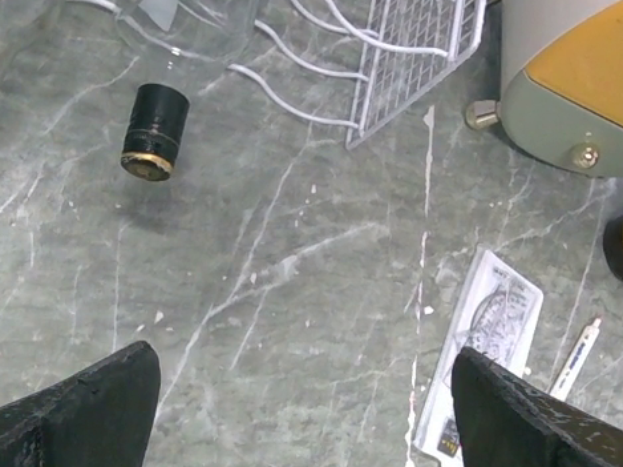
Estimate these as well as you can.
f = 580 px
From this photo, how wide is the black cap at (152, 144)?
[A] 0.6 cm
[B] 1.3 cm
[C] 2.8 cm
Answer: C
Check the length of the black cap at (152, 144).
[A] 5.1 cm
[B] 3.0 cm
Answer: A
At what distance from the camera does the black cap at (152, 144) appear?
[A] 14.5 cm
[B] 30.6 cm
Answer: B
